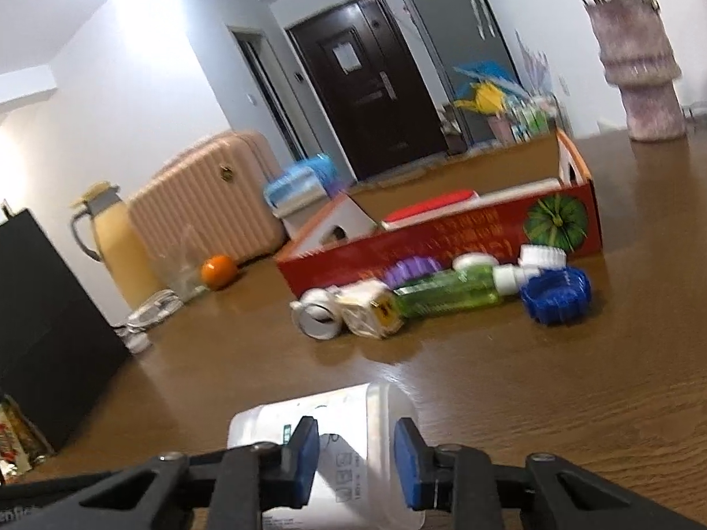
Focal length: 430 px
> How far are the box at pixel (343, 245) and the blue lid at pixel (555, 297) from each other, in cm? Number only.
21.0
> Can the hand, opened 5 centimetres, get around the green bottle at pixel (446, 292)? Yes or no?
Yes.
